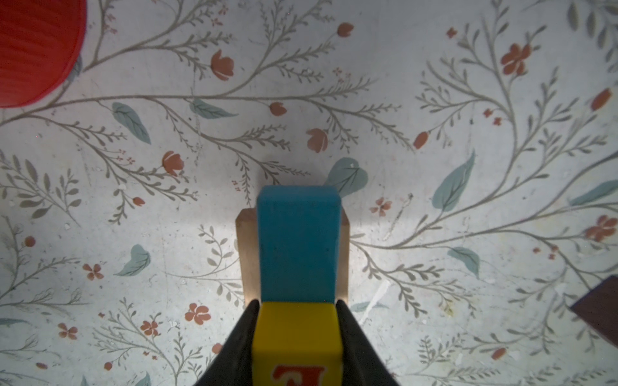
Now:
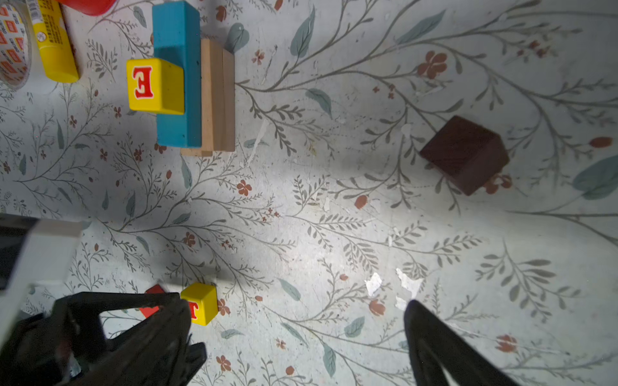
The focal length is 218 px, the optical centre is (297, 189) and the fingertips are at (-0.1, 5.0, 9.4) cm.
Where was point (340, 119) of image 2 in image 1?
[488, 279]
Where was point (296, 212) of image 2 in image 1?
[419, 370]
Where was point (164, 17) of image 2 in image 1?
[293, 228]
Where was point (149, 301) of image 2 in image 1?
out of view
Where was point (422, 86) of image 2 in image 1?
[587, 248]
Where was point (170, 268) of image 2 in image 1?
out of view
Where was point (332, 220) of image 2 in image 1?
[463, 372]
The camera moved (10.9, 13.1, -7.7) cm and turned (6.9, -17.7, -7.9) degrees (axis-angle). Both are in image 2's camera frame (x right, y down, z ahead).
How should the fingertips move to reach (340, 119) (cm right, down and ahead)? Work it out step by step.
Same point in image 1: (488, 279)
Lens distortion: small
Without the rotation = (488, 279) rotated by (-6.9, 17.7, 7.9) degrees = (661, 412)
Shift in x = 661 - 340 = 321 px
Pixels from centre = 661 - 297 = 364 px
Depth = (focal length * move right - pixels from centre * move ahead) / shift = (218 * 10.9 - 364 * (-7.7)) / 321 = (2376.2 - (-2802.8)) / 321 = 5179 / 321 = 16.1 cm
Right of the camera ~ 3.2 cm
Down from the camera ~ -4.8 cm
From the fingertips = (right, down, depth) - fingertips = (3.2, -4.8, 16.1) - (-0.1, 5.0, 9.4) = (3.3, -9.8, 6.7) cm
Would the fingertips close on that exact spot? no
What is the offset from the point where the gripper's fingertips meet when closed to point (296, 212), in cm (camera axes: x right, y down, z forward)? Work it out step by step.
Same point in image 1: (419, 370)
Lens distortion: small
Without the rotation = (419, 370) rotated by (-6.9, 17.7, 7.9) degrees = (516, 511)
Shift in y = 511 - 212 = 299 px
Pixels from centre = 511 - 189 = 322 px
Depth = (focal length * move down - pixels from centre * move ahead) / shift = (218 * 13.1 - 322 * (-7.7)) / 299 = (2855.8 - (-2479.4)) / 299 = 5335.2 / 299 = 17.8 cm
Right of the camera = (x - centre x) * depth / focal length = (296 - 297) * 17.8 / 218 = -0.1 cm
Down from the camera = (y - centre y) * depth / focal length = (212 - 189) * 17.8 / 218 = 1.9 cm
From the fingertips = (right, down, depth) - fingertips = (-0.1, 1.9, 17.8) - (-0.1, 5.0, 9.4) = (0.0, -3.1, 8.4) cm
Would the fingertips close on that exact spot? no
